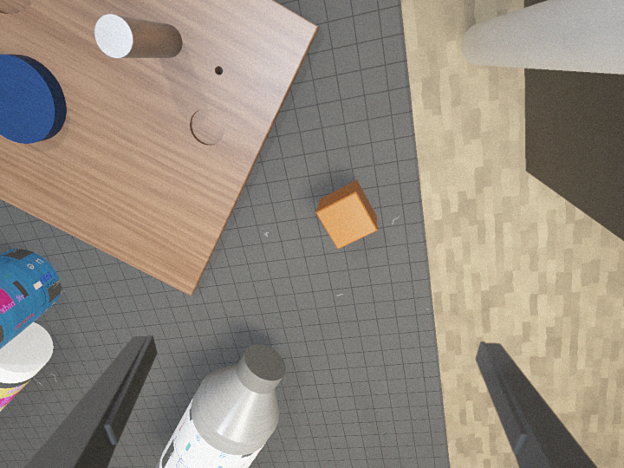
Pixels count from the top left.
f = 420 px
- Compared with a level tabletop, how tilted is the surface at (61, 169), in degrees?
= 0
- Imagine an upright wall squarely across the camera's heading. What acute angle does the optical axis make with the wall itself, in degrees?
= 24
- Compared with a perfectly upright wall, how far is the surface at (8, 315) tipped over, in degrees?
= 1
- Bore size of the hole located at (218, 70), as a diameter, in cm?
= 0.5
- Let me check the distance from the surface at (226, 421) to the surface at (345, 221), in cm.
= 14.9
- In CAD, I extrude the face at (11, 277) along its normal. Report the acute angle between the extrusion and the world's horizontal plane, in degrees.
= 2
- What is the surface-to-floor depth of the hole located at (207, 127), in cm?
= 0.3
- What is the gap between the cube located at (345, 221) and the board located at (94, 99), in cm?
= 4.5
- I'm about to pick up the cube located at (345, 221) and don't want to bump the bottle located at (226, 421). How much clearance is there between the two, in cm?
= 9.4
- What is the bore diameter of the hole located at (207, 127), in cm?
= 2.1
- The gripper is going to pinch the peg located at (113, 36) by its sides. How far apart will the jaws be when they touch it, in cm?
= 1.7
